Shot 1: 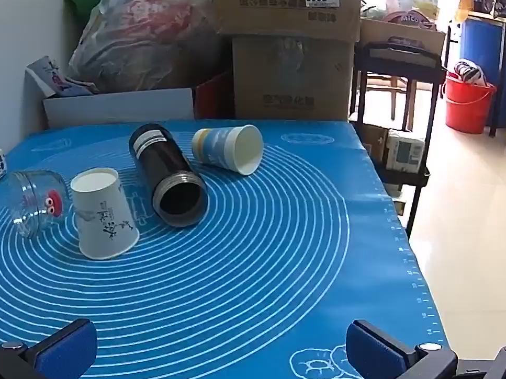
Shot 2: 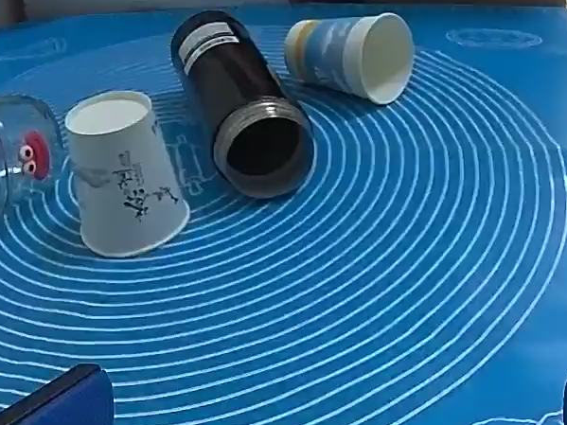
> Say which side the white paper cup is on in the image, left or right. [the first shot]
left
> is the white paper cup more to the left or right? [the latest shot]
left
